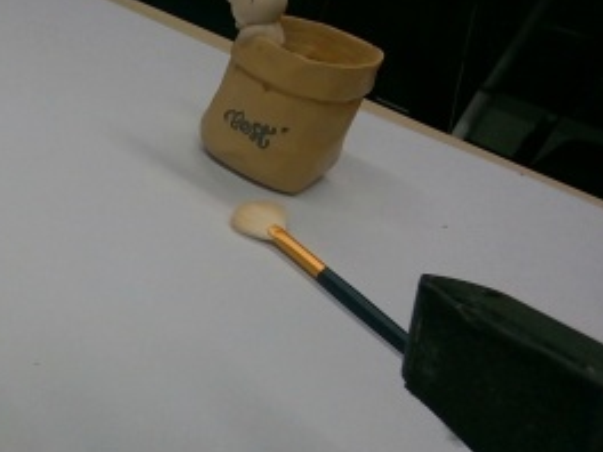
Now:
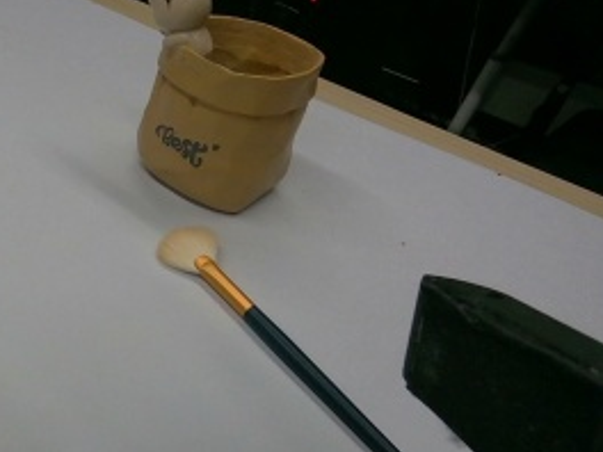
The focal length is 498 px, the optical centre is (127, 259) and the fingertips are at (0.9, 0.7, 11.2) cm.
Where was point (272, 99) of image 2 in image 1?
[342, 86]
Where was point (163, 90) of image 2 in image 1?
[235, 77]
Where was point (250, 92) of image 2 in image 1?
[323, 78]
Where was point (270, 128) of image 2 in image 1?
[334, 115]
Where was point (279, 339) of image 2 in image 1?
[356, 298]
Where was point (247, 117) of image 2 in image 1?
[317, 102]
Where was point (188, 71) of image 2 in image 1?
[264, 59]
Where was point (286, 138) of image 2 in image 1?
[344, 126]
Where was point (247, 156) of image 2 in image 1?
[312, 139]
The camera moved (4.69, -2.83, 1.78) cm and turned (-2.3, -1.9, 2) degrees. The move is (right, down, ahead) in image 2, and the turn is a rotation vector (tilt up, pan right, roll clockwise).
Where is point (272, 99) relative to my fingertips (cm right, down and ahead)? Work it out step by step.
In image 1: (342, 86)
Lens distortion: small
Corrected for the turn = (342, 86) rotated by (2.3, 1.9, -2) degrees = (359, 52)
Parallax in x = 359 - 272 = 87 px
Pixels from centre = 359 - 127 = 232 px
Depth = (focal length · move right - pixels from centre · move ahead) / parallax = (498 · 4.69 - 232 · 1.78) / 87 = (2335.62 - 412.96) / 87 = 1922.66 / 87 = 22.1 cm
Right of the camera = (x - centre x) · depth / focal length = (272 - 127) · 22.1 / 498 = 6.4 cm
Down from the camera = (y - centre y) · depth / focal length = (99 - 259) · 22.1 / 498 = -7.1 cm
Offset = (right, down, depth) - fingertips = (6.4, -7.1, 22.1) - (0.9, 0.7, 11.2) = (5.5, -7.8, 10.9) cm
Would closing now pinch that exact spot? no
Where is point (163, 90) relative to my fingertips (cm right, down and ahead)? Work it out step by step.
In image 1: (235, 77)
Lens distortion: small
Corrected for the turn = (235, 77) rotated by (2.3, 1.9, -2) degrees = (247, 48)
Parallax in x = 247 - 163 = 84 px
Pixels from centre = 247 - 127 = 120 px
Depth = (focal length · move right - pixels from centre · move ahead) / parallax = (498 · 4.69 - 120 · 1.78) / 84 = (2335.62 - 213.6) / 84 = 2122.02 / 84 = 25.3 cm
Right of the camera = (x - centre x) · depth / focal length = (163 - 127) · 25.3 / 498 = 1.8 cm
Down from the camera = (y - centre y) · depth / focal length = (90 - 259) · 25.3 / 498 = -8.6 cm
Offset = (right, down, depth) - fingertips = (1.8, -8.6, 25.3) - (0.9, 0.7, 11.2) = (0.9, -9.3, 14.1) cm
Would closing now pinch that exact spot? no
